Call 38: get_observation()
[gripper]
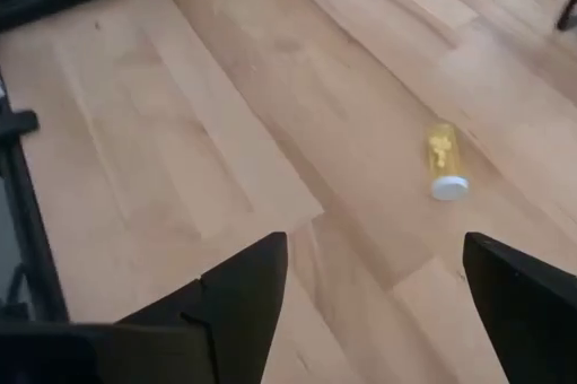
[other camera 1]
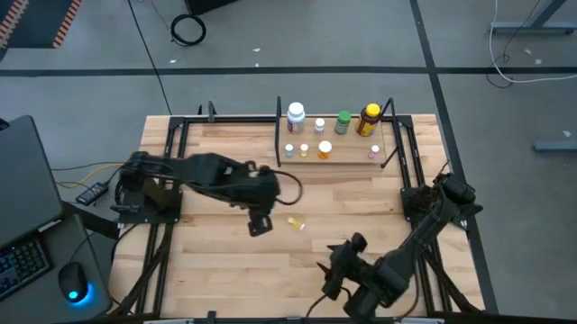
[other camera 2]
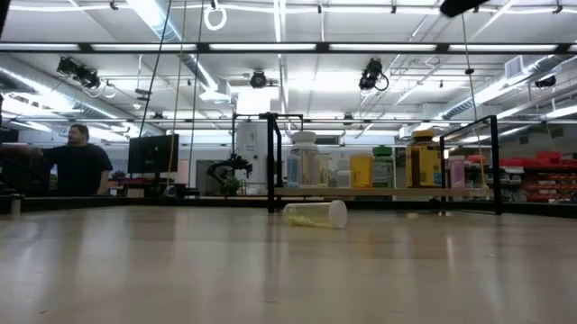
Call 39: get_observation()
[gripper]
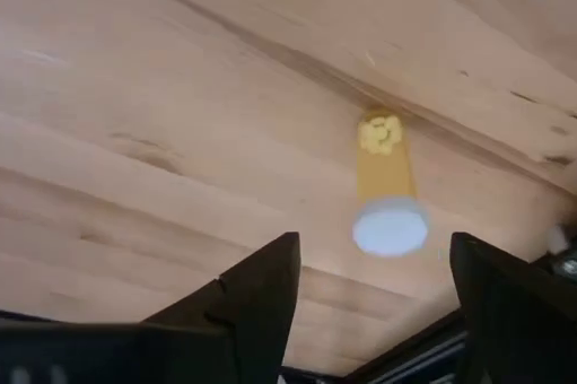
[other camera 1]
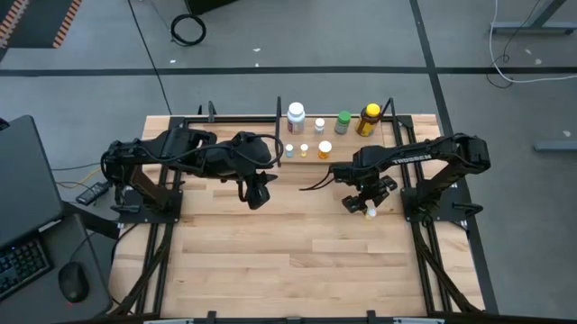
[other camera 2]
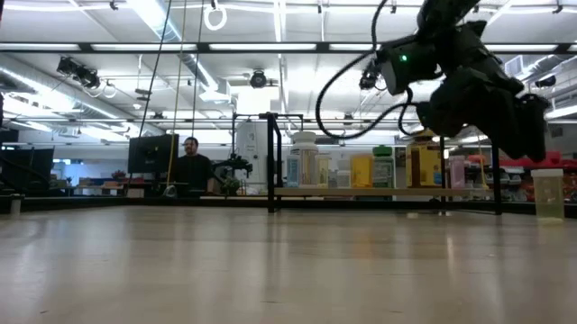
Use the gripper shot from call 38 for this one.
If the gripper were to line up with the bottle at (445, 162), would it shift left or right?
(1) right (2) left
(1) right
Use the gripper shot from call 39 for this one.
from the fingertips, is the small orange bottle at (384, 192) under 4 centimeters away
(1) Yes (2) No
(1) Yes
